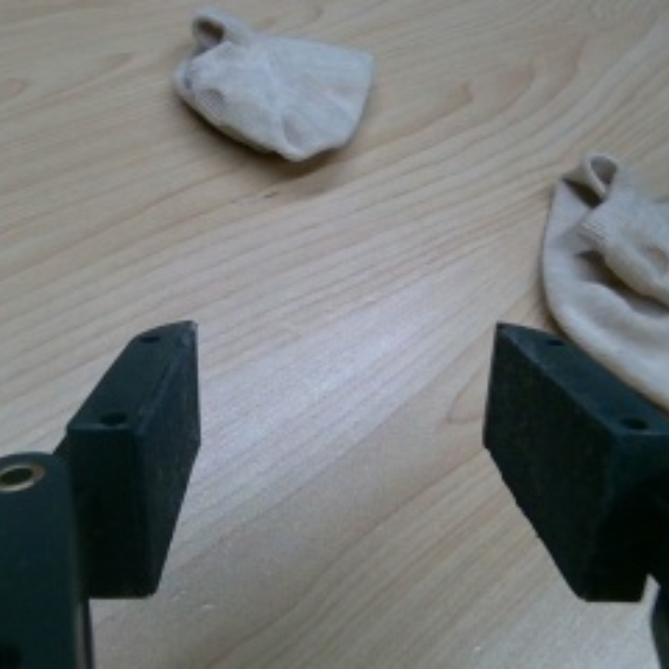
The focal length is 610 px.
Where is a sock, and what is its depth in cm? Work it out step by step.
Position in the image: (277, 90)
Endpoints: (183, 64), (360, 115)
Size in pixels = √((360 − 183)² + (115 − 64)²) = 184 px
True size ≈ 7.4 cm
Distance = focal length × true size / size in pixels = 610 × 7.4 / 184 = 24.5 cm
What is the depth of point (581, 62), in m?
0.328
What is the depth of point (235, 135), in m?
0.232
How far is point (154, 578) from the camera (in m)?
0.077
